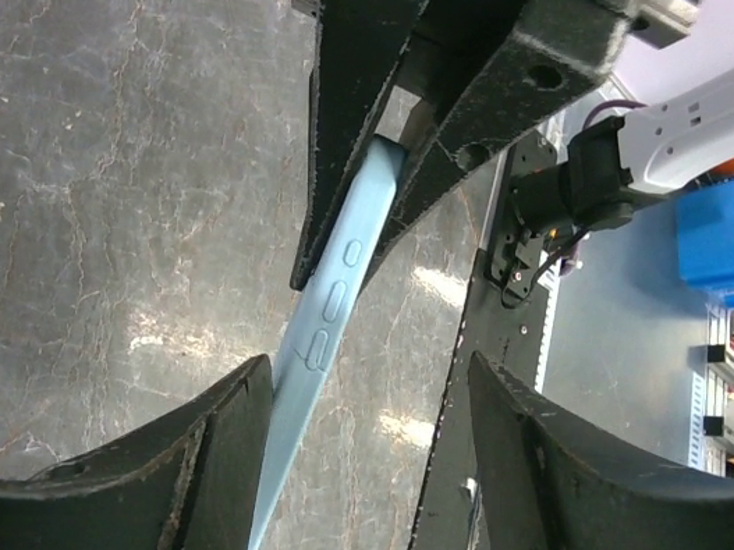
I want to know how far the surface at (263, 456) is from the camera. roughly 14.5 cm
which one closer to camera, the surface at (408, 21) or the surface at (153, 379)? the surface at (408, 21)
what depth is the surface at (405, 199) at roughly 15.3 cm
